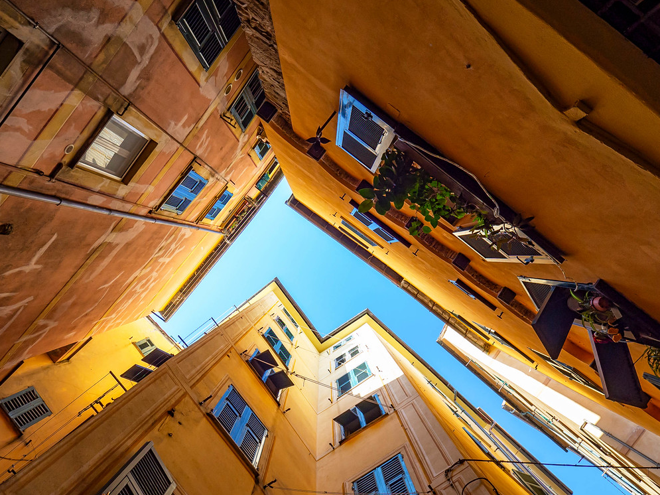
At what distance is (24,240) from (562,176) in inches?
269

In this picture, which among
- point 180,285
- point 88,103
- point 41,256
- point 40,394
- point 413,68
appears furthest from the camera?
point 180,285

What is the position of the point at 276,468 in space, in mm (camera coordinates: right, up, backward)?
(-1155, -4804, -8872)

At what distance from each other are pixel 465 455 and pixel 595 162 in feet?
21.5

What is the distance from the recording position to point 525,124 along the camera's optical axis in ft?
12.6

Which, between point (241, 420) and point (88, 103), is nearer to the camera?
point (88, 103)

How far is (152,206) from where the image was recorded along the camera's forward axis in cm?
870

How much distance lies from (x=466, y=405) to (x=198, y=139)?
49.4 ft

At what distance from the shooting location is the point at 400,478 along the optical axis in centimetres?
830

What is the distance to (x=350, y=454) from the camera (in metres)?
10.7

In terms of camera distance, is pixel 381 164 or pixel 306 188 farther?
pixel 306 188

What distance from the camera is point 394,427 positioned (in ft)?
34.7

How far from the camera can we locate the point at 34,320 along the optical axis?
783cm

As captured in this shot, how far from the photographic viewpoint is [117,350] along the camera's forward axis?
48.3 feet

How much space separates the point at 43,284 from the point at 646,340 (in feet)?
29.5

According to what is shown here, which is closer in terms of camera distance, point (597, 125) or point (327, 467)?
point (597, 125)

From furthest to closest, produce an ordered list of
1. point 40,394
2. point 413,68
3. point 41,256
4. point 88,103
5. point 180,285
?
point 180,285
point 40,394
point 41,256
point 88,103
point 413,68

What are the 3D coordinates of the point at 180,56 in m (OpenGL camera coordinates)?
(-2.24, 2.85, -6.70)

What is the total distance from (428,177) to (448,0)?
2.18m

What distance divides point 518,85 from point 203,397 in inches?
300

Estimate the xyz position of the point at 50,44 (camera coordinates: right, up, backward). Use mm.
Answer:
(-2964, 2125, -4747)

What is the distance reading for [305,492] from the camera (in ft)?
30.5

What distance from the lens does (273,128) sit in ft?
32.8
